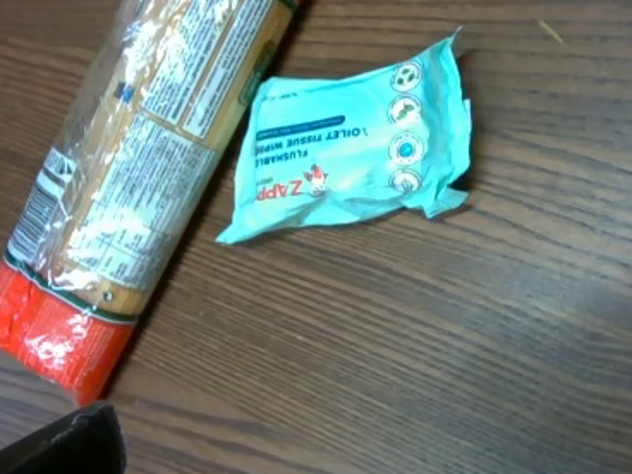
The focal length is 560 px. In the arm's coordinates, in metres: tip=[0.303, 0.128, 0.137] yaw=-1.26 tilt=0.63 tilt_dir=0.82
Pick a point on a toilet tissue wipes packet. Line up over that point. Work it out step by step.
Toilet tissue wipes packet: pixel (356, 139)
Spot straight below the gripper: (509, 351)
Gap right in the image: about -0.056 m
Gap up in the image: about 0.087 m
Image right, in the arm's axes = (cos(yaw), sin(yaw)) = (cos(-1.26), sin(-1.26)) = (0.306, -0.952)
Image up, in the arm's axes = (-sin(yaw), cos(yaw)) = (0.952, 0.306)
Move = gap right * image right + gap up * image up = -0.056 * (0.306, -0.952) + 0.087 * (0.952, 0.306) = (0.066, 0.080) m
Target = tip + move = (0.303, 0.128) + (0.066, 0.080) = (0.369, 0.208) m
Distance to move = sqrt(0.066^2 + 0.080^2) = 0.104 m
Lined up to begin with (within 0.02 m)? 0.104 >= 0.02, so no
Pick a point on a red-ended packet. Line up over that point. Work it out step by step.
Red-ended packet: pixel (177, 69)
Spot straight below the gripper: (509, 351)
Gap right in the image: about -0.144 m
Gap up in the image: about 0.127 m
Image right, in the arm's axes = (cos(yaw), sin(yaw)) = (cos(-1.26), sin(-1.26)) = (0.306, -0.952)
Image up, in the arm's axes = (-sin(yaw), cos(yaw)) = (0.952, 0.306)
Move = gap right * image right + gap up * image up = -0.144 * (0.306, -0.952) + 0.127 * (0.952, 0.306) = (0.077, 0.176) m
Target = tip + move = (0.303, 0.128) + (0.077, 0.176) = (0.380, 0.304) m
Distance to move = sqrt(0.077^2 + 0.176^2) = 0.192 m
Lined up to begin with (within 0.02 m)? 0.192 >= 0.02, so no
